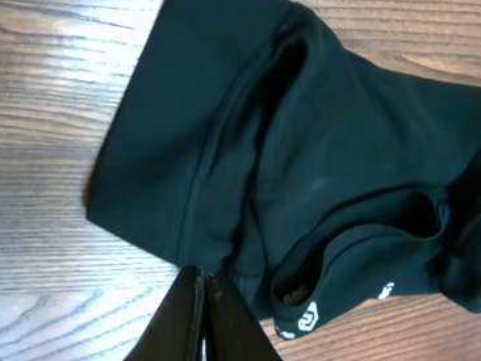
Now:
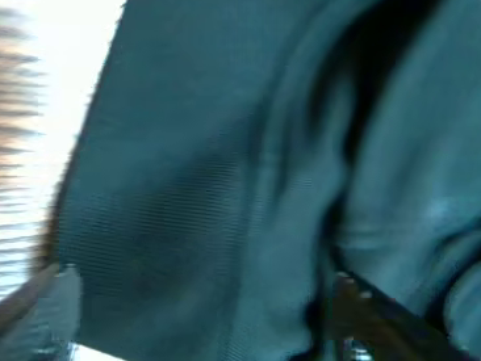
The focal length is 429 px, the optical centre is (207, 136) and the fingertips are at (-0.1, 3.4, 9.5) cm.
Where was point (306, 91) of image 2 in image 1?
[238, 109]
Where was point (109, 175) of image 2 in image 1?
[126, 144]
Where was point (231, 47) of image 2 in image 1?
[198, 83]
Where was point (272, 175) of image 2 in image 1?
[212, 153]
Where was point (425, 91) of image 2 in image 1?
[304, 114]
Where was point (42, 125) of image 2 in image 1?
[95, 116]
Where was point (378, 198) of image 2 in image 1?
[271, 171]
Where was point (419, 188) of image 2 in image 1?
[302, 169]
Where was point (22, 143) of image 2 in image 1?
[85, 124]
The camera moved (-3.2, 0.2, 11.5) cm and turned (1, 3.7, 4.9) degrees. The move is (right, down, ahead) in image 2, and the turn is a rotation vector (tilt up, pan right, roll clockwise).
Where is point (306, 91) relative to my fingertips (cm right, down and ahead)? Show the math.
Same point in image 1: (238, 109)
Lens distortion: small
Corrected for the turn = (238, 109) rotated by (-1, -3.7, -4.9) degrees = (208, 115)
Disparity in x = 208 - 306 = -98 px
Pixels from centre = 208 - 207 = 1 px
Depth = (focal length * move right - pixels from centre * move ahead) / disparity = (429 * (-3.2) - 1 * 11.5) / (-98) = (-1372.8 - 11.5) / (-98) = -1384.3 / (-98) = 14.1 cm
Right of the camera = (x - centre x) * depth / focal length = (306 - 207) * 14.1 / 429 = 3.3 cm
Down from the camera = (y - centre y) * depth / focal length = (91 - 136) * 14.1 / 429 = -1.5 cm
From the fingertips = (right, down, depth) - fingertips = (3.3, -1.5, 14.1) - (-0.1, 3.4, 9.5) = (3.4, -4.9, 4.6) cm
Would the fingertips close on that exact spot? no
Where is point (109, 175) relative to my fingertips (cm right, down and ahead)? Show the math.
Same point in image 1: (126, 144)
Lens distortion: small
Corrected for the turn = (126, 144) rotated by (-1, -3.7, -4.9) degrees = (98, 160)
Disparity in y = 160 - 175 = -15 px
Pixels from centre = 160 - 136 = 24 px
Depth = (focal length * move down - pixels from centre * move ahead) / disparity = (429 * 0.2 - 24 * 11.5) / (-15) = (85.8 - 276) / (-15) = -190.2 / (-15) = 12.7 cm
Right of the camera = (x - centre x) * depth / focal length = (109 - 207) * 12.7 / 429 = -2.9 cm
Down from the camera = (y - centre y) * depth / focal length = (175 - 136) * 12.7 / 429 = 1.2 cm
From the fingertips = (right, down, depth) - fingertips = (-2.9, 1.2, 12.7) - (-0.1, 3.4, 9.5) = (-2.8, -2.2, 3.2) cm
Would the fingertips close on that exact spot? no
